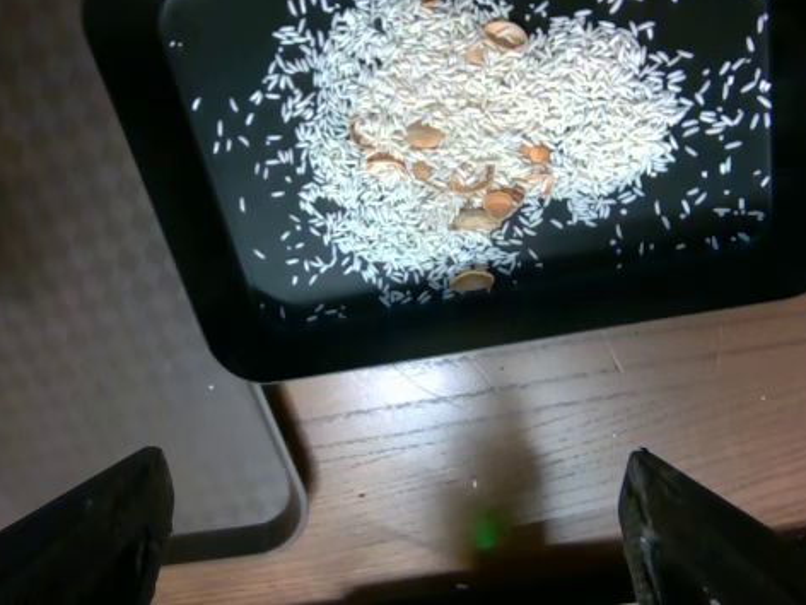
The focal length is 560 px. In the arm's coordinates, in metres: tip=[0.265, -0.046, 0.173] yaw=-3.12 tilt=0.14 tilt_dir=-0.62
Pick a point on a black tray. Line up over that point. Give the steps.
Black tray: at (586, 294)
Spot straight below the gripper: (433, 239)
Gap right in the picture ≈ 0.073 m
Gap up in the picture ≈ -0.022 m
Picture right, in the arm's axes = (cos(yaw), sin(yaw)) = (cos(-3.12), sin(-3.12)) = (-1.000, -0.022)
Picture up, in the arm's axes = (-sin(yaw), cos(yaw)) = (0.022, -1.000)
Move = gap right × picture right + gap up × picture up = 0.073 × (-1.000, -0.022) + (-0.022) × (0.022, -1.000) = (-0.073, 0.020) m
New position = tip + move = (0.265, -0.046) + (-0.073, 0.020) = (0.192, -0.026) m
Distance to move = √((-0.073)² + 0.020²) = 0.076 m
Lined up already (within 0.02 m)? 0.076 ≥ 0.02, so no
